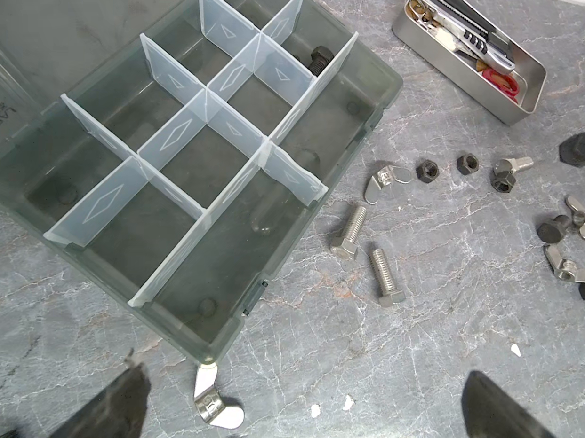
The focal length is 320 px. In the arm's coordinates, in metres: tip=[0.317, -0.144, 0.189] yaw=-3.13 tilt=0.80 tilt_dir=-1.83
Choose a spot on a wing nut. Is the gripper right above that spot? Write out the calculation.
Wing nut: pixel (214, 401)
Going straight down, the gripper lands at: (241, 335)
Gap right in the picture ≈ -0.018 m
Gap up in the picture ≈ -0.041 m
Picture right, in the arm's axes = (cos(yaw), sin(yaw)) = (cos(-3.13), sin(-3.13)) = (-1.000, -0.012)
Picture up, in the arm's axes = (-sin(yaw), cos(yaw)) = (0.012, -1.000)
Move = gap right × picture right + gap up × picture up = -0.018 × (-1.000, -0.012) + (-0.041) × (0.012, -1.000) = (0.018, 0.041) m
Target = tip + move = (0.317, -0.144) + (0.018, 0.041) = (0.335, -0.103) m
Length of the move = √(0.018² + 0.041²) = 0.045 m
Lined up (within 0.02 m)? 0.045 ≥ 0.02, so no
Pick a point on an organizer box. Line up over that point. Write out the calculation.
Organizer box: pixel (380, 91)
Going straight down, the gripper lands at: (241, 335)
Gap right in the picture ≈ 0.133 m
Gap up in the picture ≈ 0.227 m
Picture right, in the arm's axes = (cos(yaw), sin(yaw)) = (cos(-3.13), sin(-3.13)) = (-1.000, -0.012)
Picture up, in the arm's axes = (-sin(yaw), cos(yaw)) = (0.012, -1.000)
Move = gap right × picture right + gap up × picture up = 0.133 × (-1.000, -0.012) + 0.227 × (0.012, -1.000) = (-0.130, -0.229) m
Target = tip + move = (0.317, -0.144) + (-0.130, -0.229) = (0.187, -0.373) m
Length of the move = √((-0.130)² + (-0.229)²) = 0.263 m
Already lined up (within 0.02 m)? 0.263 ≥ 0.02, so no
